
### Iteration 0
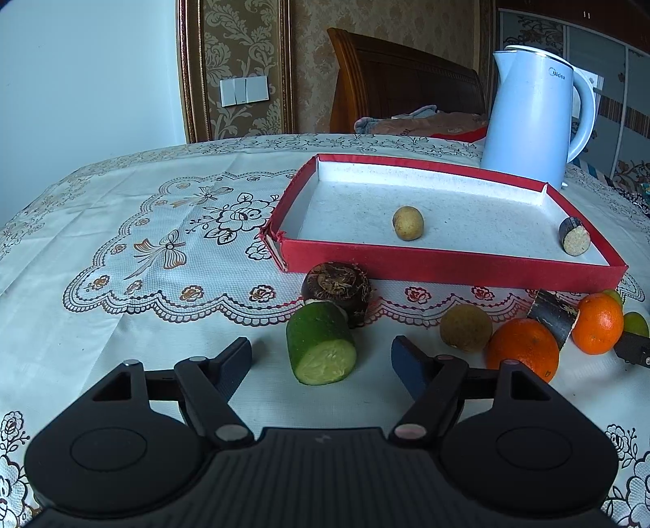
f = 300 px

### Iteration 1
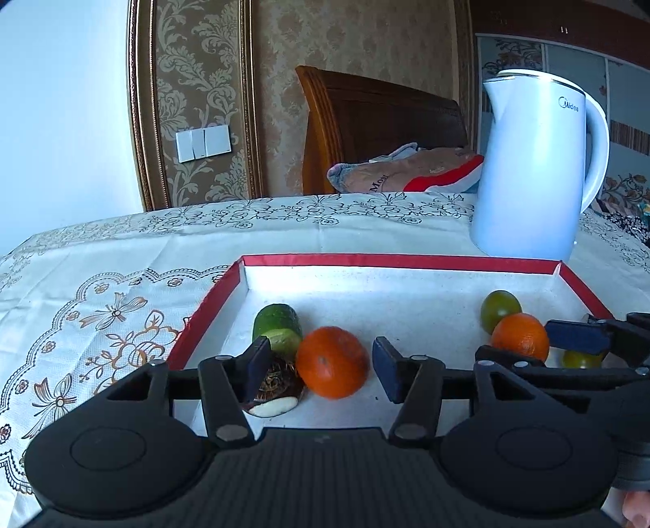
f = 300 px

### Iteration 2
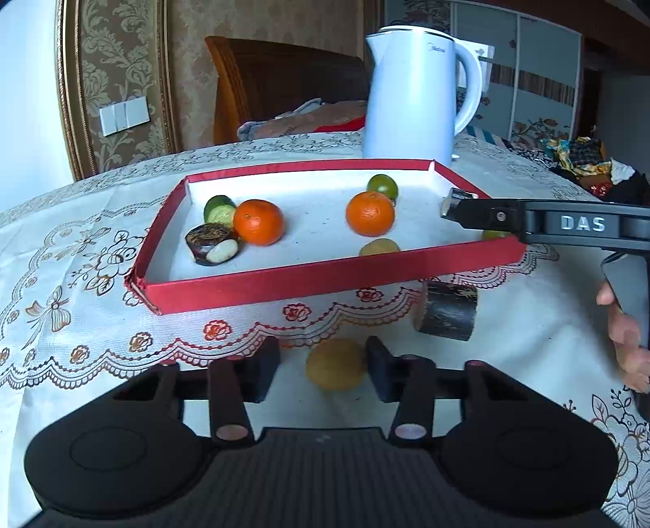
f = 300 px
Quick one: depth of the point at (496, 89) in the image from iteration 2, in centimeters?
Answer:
253.6 cm
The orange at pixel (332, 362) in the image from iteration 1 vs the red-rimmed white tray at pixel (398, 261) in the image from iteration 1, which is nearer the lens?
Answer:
the orange
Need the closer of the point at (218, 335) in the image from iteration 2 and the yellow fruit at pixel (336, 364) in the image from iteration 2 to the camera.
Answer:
the yellow fruit at pixel (336, 364) in the image from iteration 2
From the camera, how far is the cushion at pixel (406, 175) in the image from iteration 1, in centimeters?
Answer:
104.2 cm
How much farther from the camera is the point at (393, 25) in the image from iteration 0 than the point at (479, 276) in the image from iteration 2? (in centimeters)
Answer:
95.7 cm
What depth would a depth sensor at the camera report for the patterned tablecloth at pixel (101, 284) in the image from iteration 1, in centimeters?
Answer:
29.3 cm
